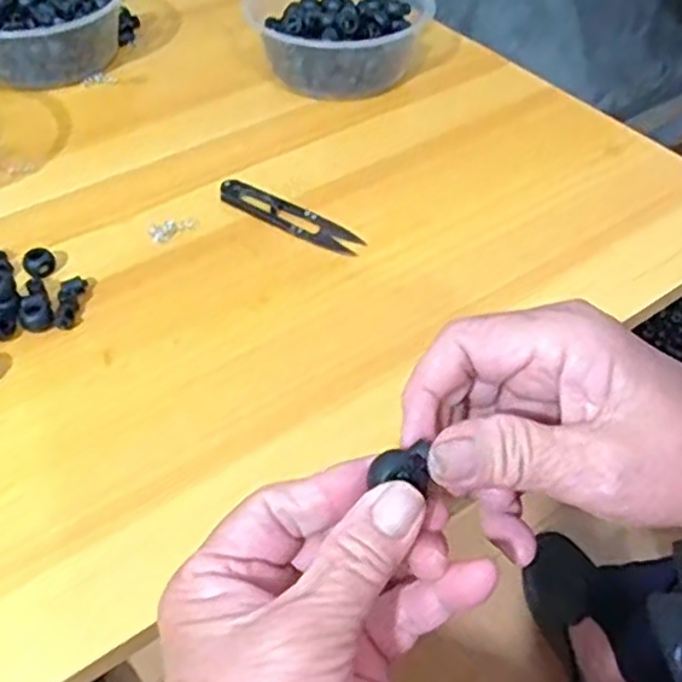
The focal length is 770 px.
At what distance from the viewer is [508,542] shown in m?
0.244

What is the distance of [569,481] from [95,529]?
21.8cm

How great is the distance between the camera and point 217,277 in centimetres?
44.4

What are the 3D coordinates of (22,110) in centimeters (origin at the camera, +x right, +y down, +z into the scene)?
(-22.9, -16.6, 55.4)

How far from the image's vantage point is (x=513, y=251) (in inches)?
18.16

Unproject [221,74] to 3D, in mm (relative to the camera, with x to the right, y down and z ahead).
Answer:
(-93, -207, 595)

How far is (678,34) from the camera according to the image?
120.5cm

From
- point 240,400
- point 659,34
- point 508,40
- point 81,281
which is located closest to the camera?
point 240,400

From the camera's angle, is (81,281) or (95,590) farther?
(81,281)

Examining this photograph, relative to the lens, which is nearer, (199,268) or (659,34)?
(199,268)

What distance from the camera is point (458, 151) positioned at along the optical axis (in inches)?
19.76

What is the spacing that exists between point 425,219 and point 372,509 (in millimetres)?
289

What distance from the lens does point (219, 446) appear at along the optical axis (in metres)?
0.367

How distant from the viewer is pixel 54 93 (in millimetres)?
571

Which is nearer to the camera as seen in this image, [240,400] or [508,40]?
[240,400]

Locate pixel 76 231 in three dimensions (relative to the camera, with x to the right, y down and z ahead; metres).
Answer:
(-0.160, -0.066, 0.466)

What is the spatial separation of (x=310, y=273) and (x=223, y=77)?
231 mm

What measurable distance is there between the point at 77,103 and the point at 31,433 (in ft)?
0.970

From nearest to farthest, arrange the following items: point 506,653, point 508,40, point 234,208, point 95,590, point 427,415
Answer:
point 427,415, point 95,590, point 234,208, point 506,653, point 508,40

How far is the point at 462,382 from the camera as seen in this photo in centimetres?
23.4

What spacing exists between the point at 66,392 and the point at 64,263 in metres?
0.095

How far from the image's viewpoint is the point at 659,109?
128.2 cm

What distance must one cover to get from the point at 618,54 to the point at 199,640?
1.193 metres
